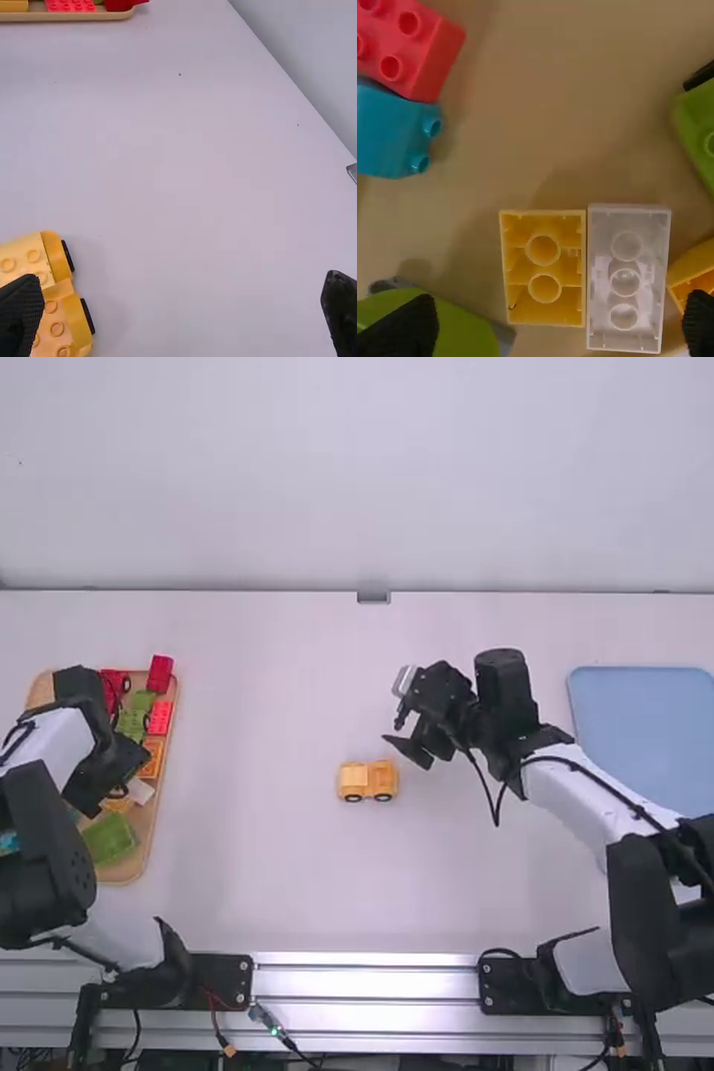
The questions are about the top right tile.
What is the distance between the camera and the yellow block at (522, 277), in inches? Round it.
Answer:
Roughly 5 in.
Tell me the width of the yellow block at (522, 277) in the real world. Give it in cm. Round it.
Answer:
Around 3 cm, I'd say.
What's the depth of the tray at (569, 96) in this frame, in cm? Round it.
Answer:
Maybe 13 cm.
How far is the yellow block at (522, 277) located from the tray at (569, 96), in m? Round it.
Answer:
It comes to 0.08 m.
